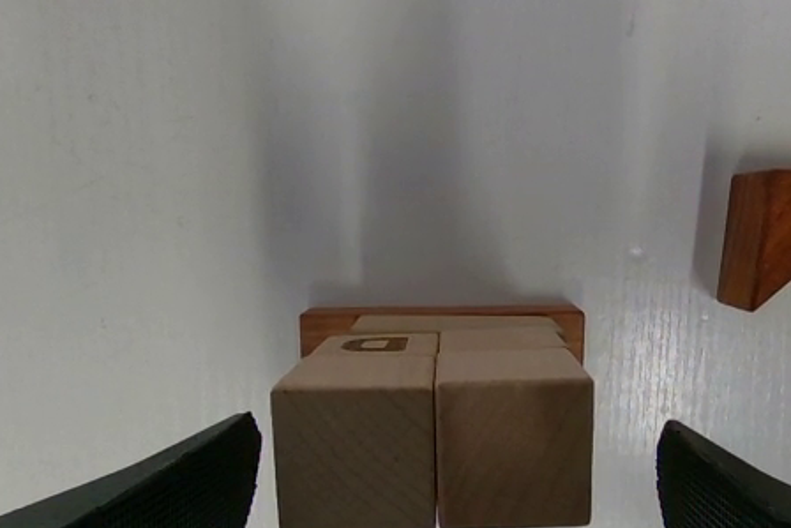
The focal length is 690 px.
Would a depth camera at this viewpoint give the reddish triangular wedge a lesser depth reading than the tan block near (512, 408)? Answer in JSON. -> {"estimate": "no"}
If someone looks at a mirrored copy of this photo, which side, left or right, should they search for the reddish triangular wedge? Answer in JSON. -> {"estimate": "left"}
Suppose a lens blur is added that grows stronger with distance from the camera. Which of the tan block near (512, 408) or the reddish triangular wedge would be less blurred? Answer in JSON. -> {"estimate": "the tan block"}
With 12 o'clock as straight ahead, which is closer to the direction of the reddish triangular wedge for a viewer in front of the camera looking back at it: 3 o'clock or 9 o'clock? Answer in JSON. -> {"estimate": "9 o'clock"}
